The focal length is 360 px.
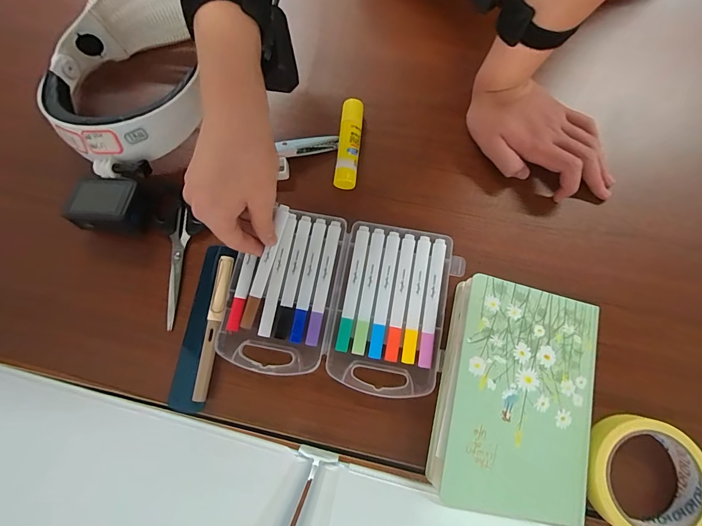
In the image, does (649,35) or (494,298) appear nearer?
(494,298)

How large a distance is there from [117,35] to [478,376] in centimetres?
53.9

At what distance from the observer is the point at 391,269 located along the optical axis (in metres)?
0.364

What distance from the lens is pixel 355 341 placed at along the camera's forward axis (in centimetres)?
35.0

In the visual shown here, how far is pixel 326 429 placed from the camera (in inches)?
13.35

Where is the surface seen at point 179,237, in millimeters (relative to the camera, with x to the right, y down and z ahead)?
(-181, -27, 385)

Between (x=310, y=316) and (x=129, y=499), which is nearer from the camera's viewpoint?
(x=310, y=316)

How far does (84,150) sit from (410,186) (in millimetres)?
342

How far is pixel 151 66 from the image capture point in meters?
0.445

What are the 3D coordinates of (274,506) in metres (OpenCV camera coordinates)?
(-0.160, 0.506, 0.757)

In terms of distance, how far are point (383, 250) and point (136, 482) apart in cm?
72.7

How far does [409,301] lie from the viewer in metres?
0.357

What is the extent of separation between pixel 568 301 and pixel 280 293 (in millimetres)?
274

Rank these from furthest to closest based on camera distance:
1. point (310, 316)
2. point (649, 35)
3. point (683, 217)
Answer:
point (649, 35), point (683, 217), point (310, 316)

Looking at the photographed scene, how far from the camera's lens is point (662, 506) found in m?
0.323

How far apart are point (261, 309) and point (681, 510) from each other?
0.406 m

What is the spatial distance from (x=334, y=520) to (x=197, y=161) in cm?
76.8

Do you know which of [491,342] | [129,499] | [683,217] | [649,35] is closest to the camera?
[491,342]

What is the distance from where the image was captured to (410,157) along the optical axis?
41.6cm

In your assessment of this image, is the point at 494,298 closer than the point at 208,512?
Yes

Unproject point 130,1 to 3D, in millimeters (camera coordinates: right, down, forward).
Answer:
(-249, -295, 412)

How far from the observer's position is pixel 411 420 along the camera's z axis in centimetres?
34.6

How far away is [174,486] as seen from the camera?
2.469ft
